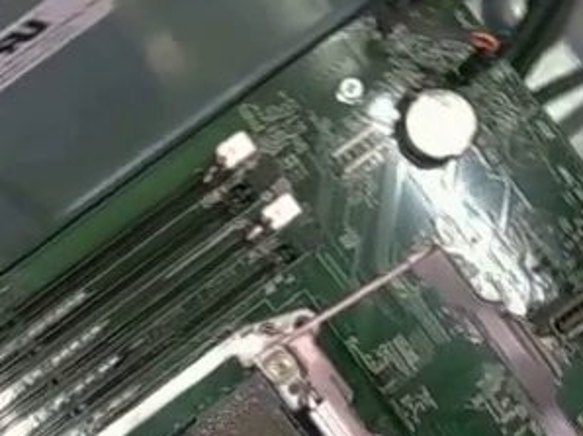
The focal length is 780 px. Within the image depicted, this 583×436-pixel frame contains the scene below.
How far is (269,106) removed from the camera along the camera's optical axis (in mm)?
232

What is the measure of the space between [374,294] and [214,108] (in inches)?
2.77

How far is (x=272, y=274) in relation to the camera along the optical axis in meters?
0.223

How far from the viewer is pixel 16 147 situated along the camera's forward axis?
0.485 ft

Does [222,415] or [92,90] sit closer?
[92,90]

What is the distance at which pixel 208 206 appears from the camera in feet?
0.732

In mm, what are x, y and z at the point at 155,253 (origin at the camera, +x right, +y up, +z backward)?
(-39, -10, -218)

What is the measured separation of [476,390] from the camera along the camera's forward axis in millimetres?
228

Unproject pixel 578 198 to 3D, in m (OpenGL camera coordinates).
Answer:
(0.085, 0.005, -0.239)

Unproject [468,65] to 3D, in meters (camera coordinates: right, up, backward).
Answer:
(0.050, 0.043, -0.233)

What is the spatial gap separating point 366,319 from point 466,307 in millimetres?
30

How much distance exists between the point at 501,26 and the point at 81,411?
17.6cm

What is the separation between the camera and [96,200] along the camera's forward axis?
0.728 ft

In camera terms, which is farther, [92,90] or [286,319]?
[286,319]

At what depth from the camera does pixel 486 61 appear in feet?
0.753

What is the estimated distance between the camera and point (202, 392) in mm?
216

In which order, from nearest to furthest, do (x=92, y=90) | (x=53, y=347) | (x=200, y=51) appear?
(x=92, y=90)
(x=200, y=51)
(x=53, y=347)

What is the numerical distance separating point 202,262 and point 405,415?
7.4cm

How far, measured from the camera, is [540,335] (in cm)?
23.1

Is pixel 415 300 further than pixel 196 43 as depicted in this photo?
Yes

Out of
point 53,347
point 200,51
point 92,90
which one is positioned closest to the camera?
point 92,90

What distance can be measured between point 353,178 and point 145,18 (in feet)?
0.350

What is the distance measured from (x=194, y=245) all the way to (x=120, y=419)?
0.054 metres
